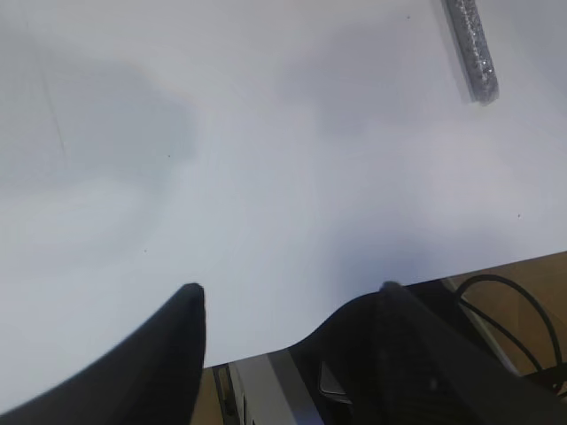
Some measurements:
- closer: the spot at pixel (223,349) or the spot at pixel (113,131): the spot at pixel (113,131)
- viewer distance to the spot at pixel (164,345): 0.09 m
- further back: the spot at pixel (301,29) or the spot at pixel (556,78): the spot at pixel (556,78)
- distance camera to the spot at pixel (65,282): 0.24 m
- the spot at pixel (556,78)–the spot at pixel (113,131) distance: 0.27 m
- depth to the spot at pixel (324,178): 0.26 m
